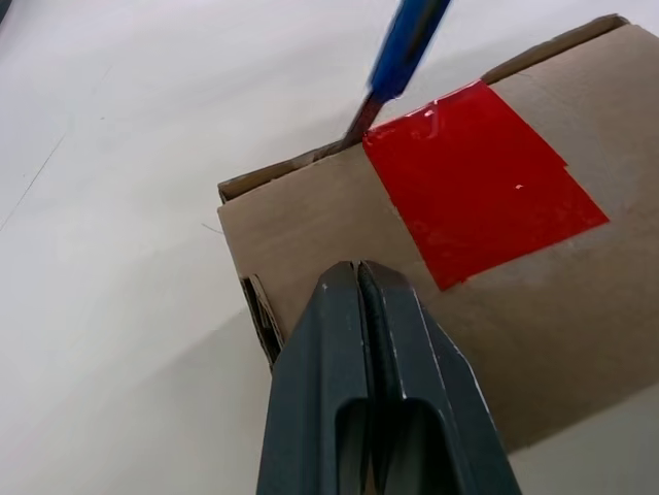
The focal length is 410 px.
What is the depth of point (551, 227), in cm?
9.7
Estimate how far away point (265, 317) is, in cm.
10.7
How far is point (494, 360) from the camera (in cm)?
9.2
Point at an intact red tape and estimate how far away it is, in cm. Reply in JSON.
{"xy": [478, 180], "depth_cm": 10.9}
